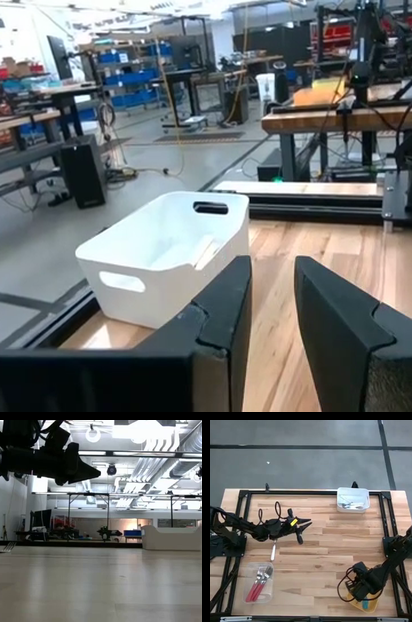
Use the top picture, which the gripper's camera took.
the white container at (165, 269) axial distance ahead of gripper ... 8.3 in
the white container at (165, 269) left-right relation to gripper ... Left
